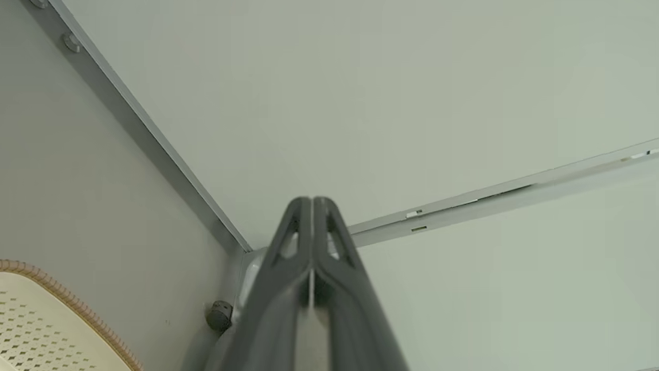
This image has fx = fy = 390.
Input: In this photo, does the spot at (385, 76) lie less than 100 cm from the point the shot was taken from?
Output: Yes
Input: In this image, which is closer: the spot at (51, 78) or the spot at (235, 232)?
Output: The spot at (51, 78)
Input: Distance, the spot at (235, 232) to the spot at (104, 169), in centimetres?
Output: 33 cm
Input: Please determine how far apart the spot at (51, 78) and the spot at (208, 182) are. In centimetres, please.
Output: 34 cm
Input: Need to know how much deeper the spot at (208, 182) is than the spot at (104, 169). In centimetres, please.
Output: 14 cm
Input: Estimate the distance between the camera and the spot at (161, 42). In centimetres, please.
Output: 63 cm
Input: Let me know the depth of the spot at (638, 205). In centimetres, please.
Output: 86 cm
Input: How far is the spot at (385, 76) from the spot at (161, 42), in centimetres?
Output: 38 cm
